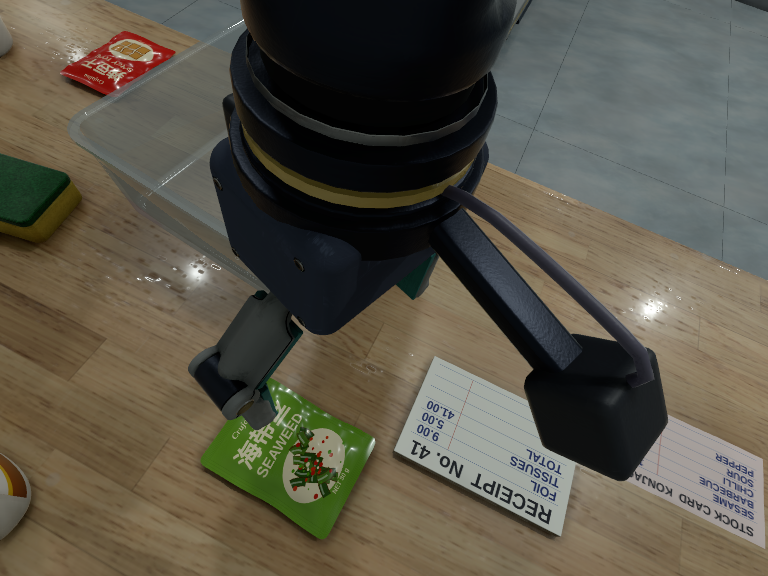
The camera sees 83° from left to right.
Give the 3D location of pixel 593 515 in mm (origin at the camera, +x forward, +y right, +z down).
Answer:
(347, 167, 182)

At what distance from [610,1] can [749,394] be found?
3.235 m

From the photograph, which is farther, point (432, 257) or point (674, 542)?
point (674, 542)

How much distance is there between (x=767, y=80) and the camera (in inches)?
99.60

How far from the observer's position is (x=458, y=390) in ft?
1.230

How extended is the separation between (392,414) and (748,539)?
30.5 cm

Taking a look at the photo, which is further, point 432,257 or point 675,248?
point 675,248

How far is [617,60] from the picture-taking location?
2.426 m

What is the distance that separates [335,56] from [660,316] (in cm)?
48.8

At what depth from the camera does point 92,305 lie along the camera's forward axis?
0.380 m

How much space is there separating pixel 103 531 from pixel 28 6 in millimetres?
665

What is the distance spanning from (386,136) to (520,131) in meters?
2.135

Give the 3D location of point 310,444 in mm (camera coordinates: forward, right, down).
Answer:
(333, -56, 120)

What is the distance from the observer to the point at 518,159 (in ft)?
6.256

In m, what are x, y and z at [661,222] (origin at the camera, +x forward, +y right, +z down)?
(1.825, 1.167, -0.275)

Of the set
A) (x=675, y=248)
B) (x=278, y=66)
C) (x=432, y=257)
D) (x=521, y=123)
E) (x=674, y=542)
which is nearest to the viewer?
(x=278, y=66)

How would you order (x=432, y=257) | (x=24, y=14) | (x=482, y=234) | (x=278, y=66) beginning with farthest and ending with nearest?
(x=24, y=14)
(x=432, y=257)
(x=482, y=234)
(x=278, y=66)

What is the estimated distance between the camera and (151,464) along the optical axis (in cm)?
32.4

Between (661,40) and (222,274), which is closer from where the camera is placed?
(222,274)

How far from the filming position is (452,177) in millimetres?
103

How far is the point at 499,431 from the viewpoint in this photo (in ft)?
1.186

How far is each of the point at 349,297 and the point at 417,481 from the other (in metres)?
0.267

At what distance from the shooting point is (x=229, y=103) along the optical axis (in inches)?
5.26
